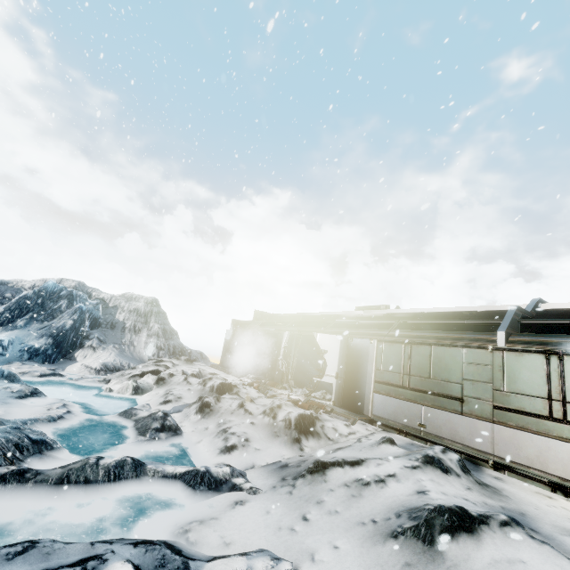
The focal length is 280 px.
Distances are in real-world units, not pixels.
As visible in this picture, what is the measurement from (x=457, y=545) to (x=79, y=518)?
5585 mm

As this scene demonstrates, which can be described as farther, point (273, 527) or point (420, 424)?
point (420, 424)

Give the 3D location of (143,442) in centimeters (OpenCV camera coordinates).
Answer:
(-371, 413, 748)

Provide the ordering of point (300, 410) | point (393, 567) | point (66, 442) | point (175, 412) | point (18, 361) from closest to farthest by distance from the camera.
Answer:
point (393, 567) < point (66, 442) < point (300, 410) < point (175, 412) < point (18, 361)

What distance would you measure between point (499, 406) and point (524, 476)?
1.41 metres

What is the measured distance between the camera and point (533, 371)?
259 inches

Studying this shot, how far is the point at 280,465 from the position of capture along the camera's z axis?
22.3 ft

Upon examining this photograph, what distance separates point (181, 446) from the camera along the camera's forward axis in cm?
789

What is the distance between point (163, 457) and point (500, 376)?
865cm

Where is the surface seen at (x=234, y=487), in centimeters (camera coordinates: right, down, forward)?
(-100, 404, 569)

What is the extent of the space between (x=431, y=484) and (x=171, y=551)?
425cm

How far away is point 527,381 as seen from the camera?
6.61 meters

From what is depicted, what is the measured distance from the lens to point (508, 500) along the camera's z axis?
5.09m

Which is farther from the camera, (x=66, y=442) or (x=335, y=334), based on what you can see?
(x=335, y=334)

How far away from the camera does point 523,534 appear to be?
146 inches

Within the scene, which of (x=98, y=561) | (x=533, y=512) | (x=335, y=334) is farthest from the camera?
(x=335, y=334)

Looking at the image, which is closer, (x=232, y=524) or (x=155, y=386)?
(x=232, y=524)

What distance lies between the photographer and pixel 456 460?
5.68 meters

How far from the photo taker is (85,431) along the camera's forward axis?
8227 mm

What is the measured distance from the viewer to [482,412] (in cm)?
718

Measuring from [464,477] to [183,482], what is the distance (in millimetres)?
5412

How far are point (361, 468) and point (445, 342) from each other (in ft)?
16.2

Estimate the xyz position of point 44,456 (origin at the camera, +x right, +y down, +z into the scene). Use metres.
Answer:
(-4.95, 3.52, 5.86)
